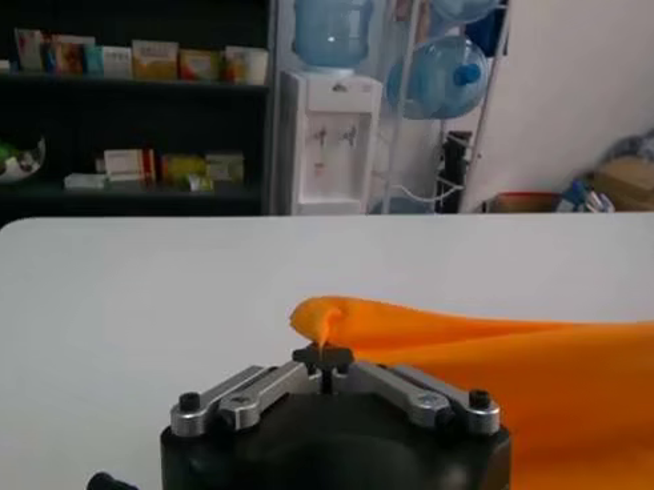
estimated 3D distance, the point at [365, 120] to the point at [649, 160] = 1.59 m.
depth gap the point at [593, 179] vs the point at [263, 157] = 0.55 m.
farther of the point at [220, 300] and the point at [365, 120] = The point at [365, 120].
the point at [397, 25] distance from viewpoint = 1.58 m.
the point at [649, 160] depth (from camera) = 2.22 m.
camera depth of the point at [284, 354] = 0.35 m.
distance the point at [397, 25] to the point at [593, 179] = 1.37 m.
